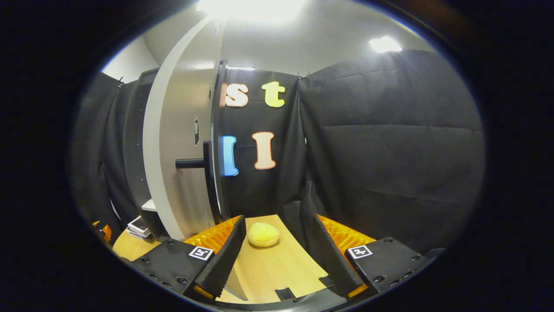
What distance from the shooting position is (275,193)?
41.95 inches

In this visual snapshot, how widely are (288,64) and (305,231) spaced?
5.805ft

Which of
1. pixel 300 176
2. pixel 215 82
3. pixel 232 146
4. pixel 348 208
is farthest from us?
pixel 300 176

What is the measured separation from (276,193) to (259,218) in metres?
0.28

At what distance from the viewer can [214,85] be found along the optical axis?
0.35 meters

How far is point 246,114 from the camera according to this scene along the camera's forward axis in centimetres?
97.6

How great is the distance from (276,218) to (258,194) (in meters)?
0.25

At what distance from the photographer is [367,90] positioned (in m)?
0.60

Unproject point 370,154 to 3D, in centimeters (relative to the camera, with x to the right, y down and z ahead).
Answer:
(48.7, -3.2, 61.6)

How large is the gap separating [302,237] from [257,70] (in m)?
1.69

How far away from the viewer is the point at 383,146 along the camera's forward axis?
1.803 ft

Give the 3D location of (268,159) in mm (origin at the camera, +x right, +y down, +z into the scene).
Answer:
(-72, -1, 1038)

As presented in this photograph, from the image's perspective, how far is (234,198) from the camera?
936mm

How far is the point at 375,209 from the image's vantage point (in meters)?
0.55

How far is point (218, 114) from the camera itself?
1.227ft

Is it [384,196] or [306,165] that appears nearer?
[384,196]

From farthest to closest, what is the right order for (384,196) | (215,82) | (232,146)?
(232,146)
(384,196)
(215,82)

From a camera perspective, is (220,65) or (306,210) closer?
(220,65)

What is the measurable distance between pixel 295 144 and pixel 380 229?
91.3 centimetres

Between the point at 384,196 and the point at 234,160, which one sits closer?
the point at 384,196

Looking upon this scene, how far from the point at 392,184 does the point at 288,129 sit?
2.878 feet

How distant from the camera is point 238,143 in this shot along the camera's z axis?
95.5 centimetres

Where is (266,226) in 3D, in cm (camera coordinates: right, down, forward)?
(-5.6, 37.9, 61.6)
